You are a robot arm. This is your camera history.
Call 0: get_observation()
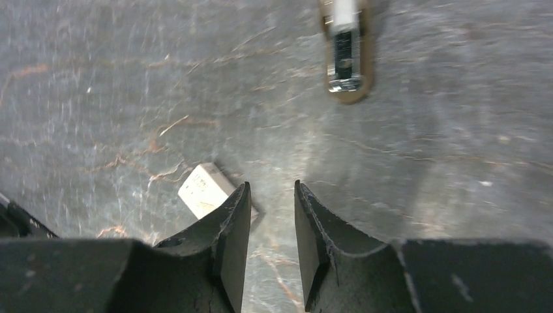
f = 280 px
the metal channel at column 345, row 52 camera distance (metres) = 0.159
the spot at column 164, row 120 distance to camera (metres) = 0.238
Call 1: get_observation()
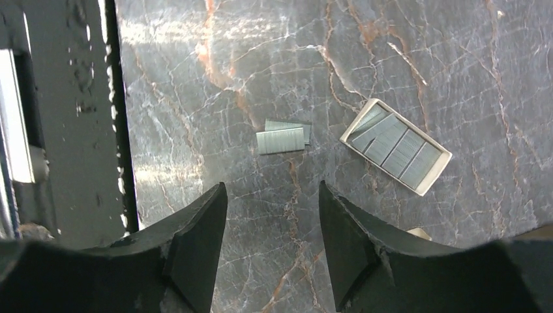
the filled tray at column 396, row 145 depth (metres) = 0.160
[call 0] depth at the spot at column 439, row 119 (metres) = 0.155
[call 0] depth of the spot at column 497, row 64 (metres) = 0.145
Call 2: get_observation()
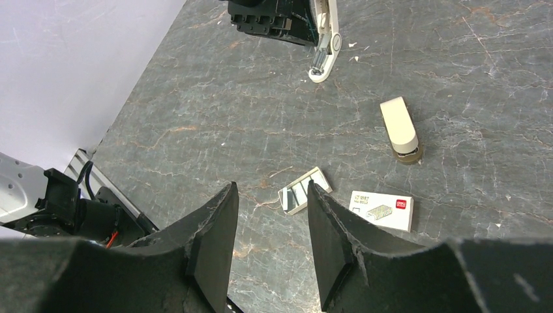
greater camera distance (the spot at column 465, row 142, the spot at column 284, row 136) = spot at column 284, row 136
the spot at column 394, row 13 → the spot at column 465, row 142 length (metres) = 0.193
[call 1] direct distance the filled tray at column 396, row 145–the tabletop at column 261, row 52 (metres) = 0.092
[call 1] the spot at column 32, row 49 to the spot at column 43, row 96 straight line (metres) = 0.023
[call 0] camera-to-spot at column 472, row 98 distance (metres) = 0.149
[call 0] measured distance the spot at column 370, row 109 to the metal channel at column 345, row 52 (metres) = 0.037
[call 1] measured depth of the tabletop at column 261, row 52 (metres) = 0.153
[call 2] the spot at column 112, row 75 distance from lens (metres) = 0.691
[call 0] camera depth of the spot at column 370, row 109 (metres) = 0.170
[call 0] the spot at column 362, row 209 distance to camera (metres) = 0.172
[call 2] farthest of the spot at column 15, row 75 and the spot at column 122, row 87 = spot at column 122, row 87
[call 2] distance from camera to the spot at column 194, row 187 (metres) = 0.424
